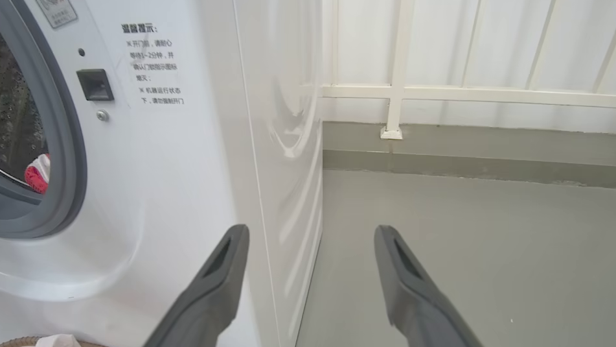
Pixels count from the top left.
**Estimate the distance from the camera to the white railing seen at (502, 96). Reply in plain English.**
Measured from the camera, the white railing seen at (502, 96) is 1016 millimetres away.

